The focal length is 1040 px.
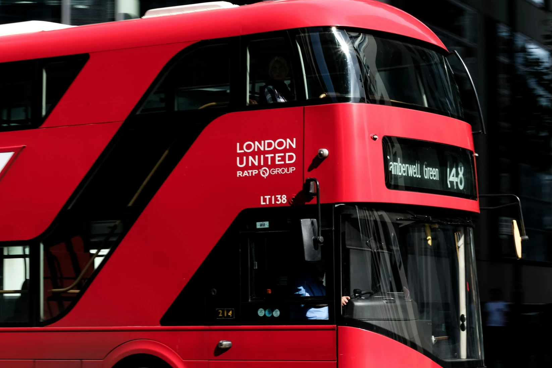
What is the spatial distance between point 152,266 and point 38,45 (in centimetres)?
260

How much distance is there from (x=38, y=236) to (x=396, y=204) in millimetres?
3458

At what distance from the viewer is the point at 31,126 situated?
1010 centimetres

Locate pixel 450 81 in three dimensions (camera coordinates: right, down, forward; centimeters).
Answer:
(163, -96, 982)

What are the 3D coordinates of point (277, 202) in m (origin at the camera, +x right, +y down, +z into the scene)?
(0.01, 0.15, 8.83)

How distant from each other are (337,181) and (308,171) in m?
0.29

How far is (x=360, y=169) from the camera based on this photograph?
28.4 feet

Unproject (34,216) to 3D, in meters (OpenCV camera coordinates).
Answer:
(-2.32, 0.31, 9.93)

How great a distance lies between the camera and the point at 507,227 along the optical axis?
92.4 ft

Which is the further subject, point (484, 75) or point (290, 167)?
point (484, 75)

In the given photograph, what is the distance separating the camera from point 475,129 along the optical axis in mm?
21924

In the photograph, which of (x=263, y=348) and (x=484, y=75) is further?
(x=484, y=75)

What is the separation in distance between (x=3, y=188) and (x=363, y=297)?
3837mm

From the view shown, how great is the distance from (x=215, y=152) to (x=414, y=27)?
219 centimetres

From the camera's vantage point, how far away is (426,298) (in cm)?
900

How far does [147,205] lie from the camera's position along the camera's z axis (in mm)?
9439

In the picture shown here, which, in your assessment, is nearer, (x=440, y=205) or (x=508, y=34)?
(x=440, y=205)

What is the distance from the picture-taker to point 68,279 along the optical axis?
386 inches

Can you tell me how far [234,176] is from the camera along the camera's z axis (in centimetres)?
908

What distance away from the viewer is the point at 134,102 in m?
9.65

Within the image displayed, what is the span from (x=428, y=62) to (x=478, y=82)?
59.8ft
